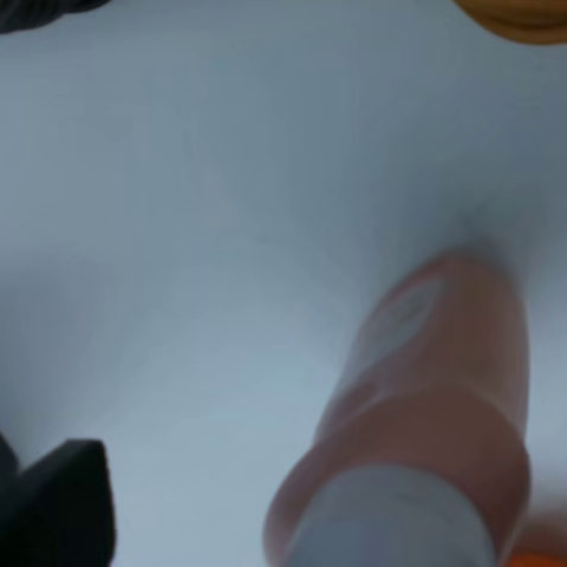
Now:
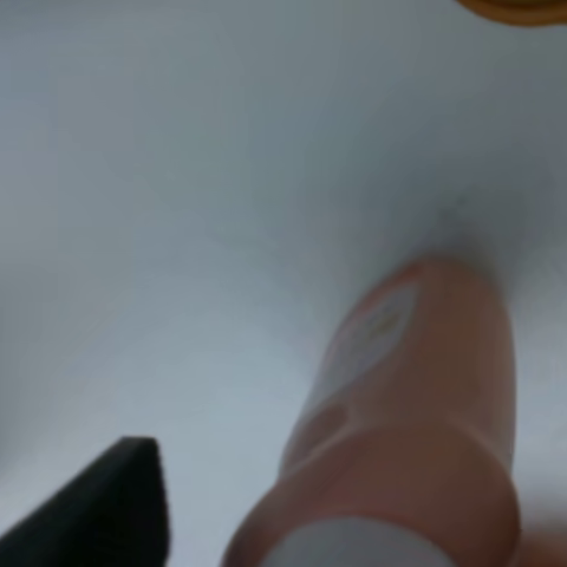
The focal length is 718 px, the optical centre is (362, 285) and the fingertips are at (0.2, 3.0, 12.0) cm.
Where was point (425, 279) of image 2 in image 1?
[448, 272]
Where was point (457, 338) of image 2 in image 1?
[473, 324]
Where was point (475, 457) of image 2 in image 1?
[486, 419]
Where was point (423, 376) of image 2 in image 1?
[441, 355]
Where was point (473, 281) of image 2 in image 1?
[490, 274]
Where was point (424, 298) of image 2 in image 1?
[446, 289]
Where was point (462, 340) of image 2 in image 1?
[477, 326]
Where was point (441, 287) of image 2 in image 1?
[458, 281]
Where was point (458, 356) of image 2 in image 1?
[474, 339]
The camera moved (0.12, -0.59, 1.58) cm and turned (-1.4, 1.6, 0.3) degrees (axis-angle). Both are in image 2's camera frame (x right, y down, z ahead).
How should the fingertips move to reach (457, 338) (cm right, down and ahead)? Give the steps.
Match in image 1: (473, 324)
Lens distortion: small
Corrected for the turn = (473, 324) rotated by (1.4, -1.6, -0.3) degrees = (453, 306)
Shift in y = 306 - 338 = -32 px
Pixels from centre = 306 - 285 = 21 px
Depth = (focal length * move down - pixels from centre * move ahead) / shift = (718 * (-0.59) - 21 * 1.58) / (-32) = (-423.62 - 33.18) / (-32) = -456.8 / (-32) = 14.3 cm
Right of the camera = (x - centre x) * depth / focal length = (457 - 362) * 14.3 / 718 = 1.9 cm
Down from the camera = (y - centre y) * depth / focal length = (338 - 285) * 14.3 / 718 = 1.1 cm
Offset = (right, down, depth) - fingertips = (1.9, 1.1, 14.3) - (0.2, 3.0, 12.0) = (1.7, -1.9, 2.3) cm
Between the fingers? no
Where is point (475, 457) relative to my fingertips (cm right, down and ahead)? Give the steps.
Match in image 1: (486, 419)
Lens distortion: small
Corrected for the turn = (486, 419) rotated by (1.4, -1.6, -0.3) degrees = (466, 400)
Shift in y = 400 - 457 = -57 px
Pixels from centre = 400 - 285 = 115 px
Depth = (focal length * move down - pixels from centre * move ahead) / shift = (718 * (-0.59) - 115 * 1.58) / (-57) = (-423.62 - 181.7) / (-57) = -605.32 / (-57) = 10.6 cm
Right of the camera = (x - centre x) * depth / focal length = (475 - 362) * 10.6 / 718 = 1.7 cm
Down from the camera = (y - centre y) * depth / focal length = (457 - 285) * 10.6 / 718 = 2.5 cm
Offset = (right, down, depth) - fingertips = (1.7, 2.5, 10.6) - (0.2, 3.0, 12.0) = (1.5, -0.5, -1.4) cm
Between the fingers? yes
